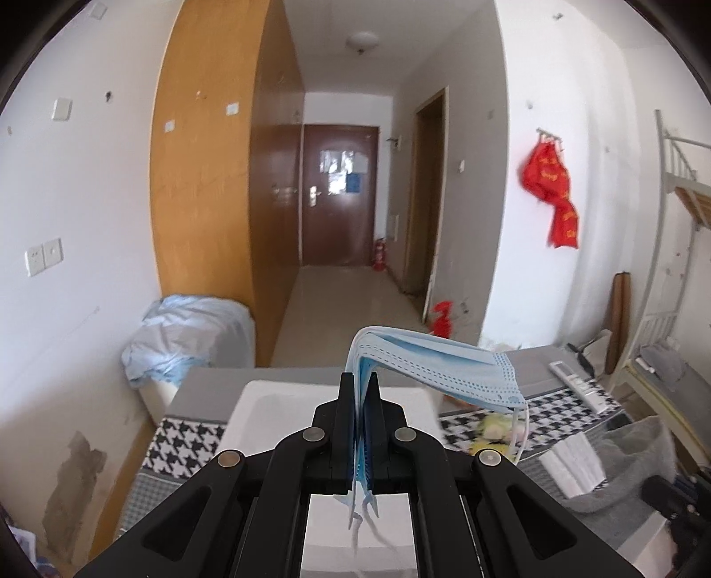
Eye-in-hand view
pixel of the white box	(276,400)
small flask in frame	nope
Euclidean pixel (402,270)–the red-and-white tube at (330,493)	red-and-white tube not visible
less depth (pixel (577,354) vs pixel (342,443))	pixel (342,443)
